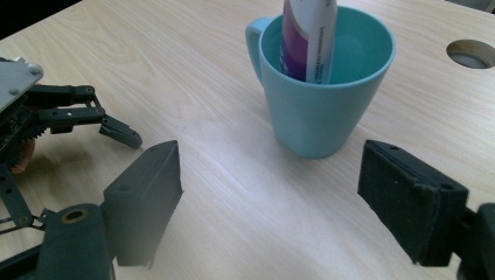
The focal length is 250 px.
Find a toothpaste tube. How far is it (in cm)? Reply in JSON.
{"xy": [309, 14], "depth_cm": 11.8}
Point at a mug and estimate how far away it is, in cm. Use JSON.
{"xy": [316, 111], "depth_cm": 16.5}
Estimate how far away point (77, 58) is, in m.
0.364
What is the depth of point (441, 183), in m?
0.067
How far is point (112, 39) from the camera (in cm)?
38.2
